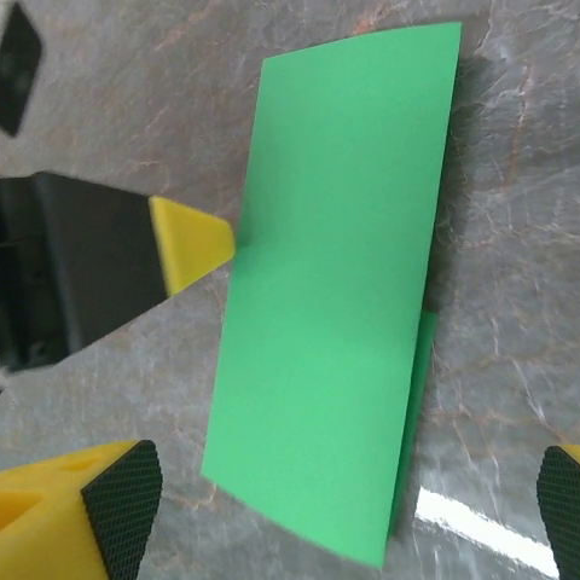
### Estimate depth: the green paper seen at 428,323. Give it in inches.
Around 6.8 inches.

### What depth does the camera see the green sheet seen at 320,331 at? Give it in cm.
That's 19.2 centimetres.

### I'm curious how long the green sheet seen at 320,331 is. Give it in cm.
I'd put the green sheet seen at 320,331 at 20.3 centimetres.

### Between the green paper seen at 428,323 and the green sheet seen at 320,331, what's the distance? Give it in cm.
The distance is about 4.5 centimetres.

